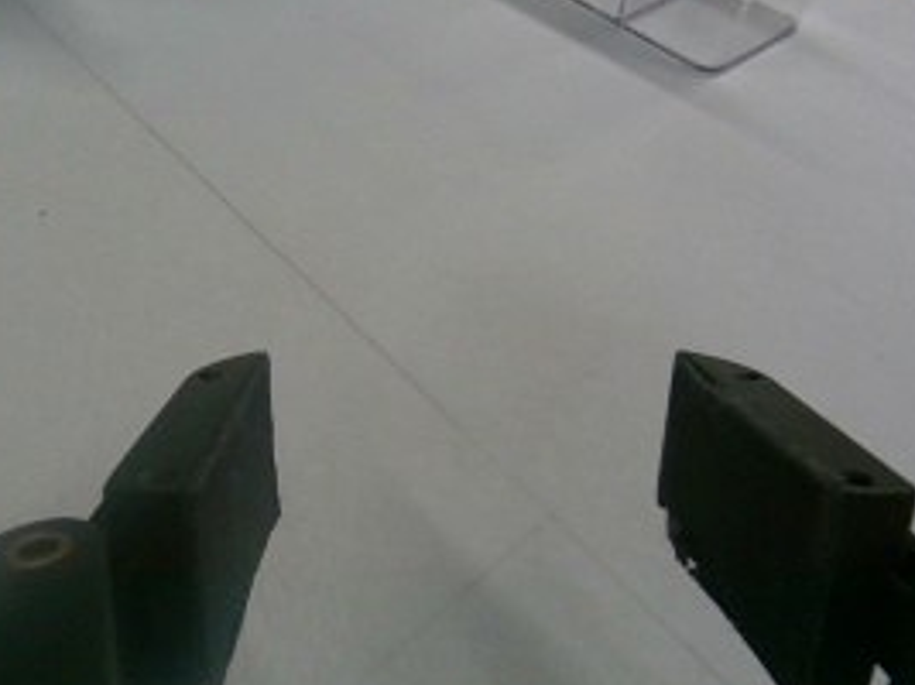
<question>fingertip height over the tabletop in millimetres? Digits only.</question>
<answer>53</answer>
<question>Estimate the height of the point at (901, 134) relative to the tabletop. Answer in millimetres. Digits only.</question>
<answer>0</answer>
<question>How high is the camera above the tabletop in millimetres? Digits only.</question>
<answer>147</answer>
